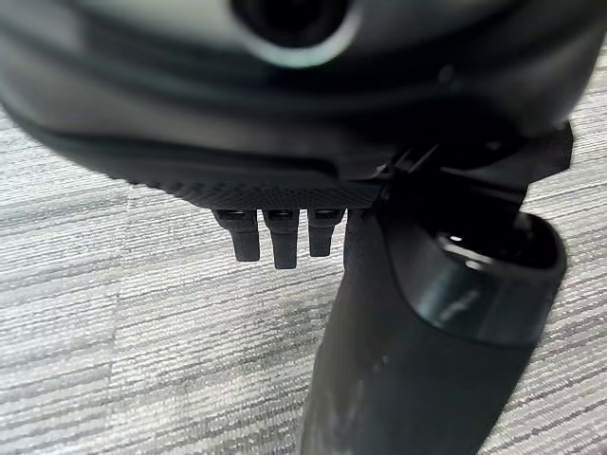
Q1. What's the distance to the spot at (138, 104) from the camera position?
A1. 1.8 inches, roughly.

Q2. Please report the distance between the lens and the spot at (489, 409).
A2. Looks like 2.1 inches.

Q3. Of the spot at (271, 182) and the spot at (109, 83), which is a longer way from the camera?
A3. The spot at (271, 182).

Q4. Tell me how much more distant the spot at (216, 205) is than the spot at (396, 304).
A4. About 1.1 inches further away.

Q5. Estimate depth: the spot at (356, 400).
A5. Its depth is about 2.6 inches.

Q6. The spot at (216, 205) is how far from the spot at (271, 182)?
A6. It comes to 1.0 inches.

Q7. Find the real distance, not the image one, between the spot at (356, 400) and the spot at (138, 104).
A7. That's roughly 2.8 inches.

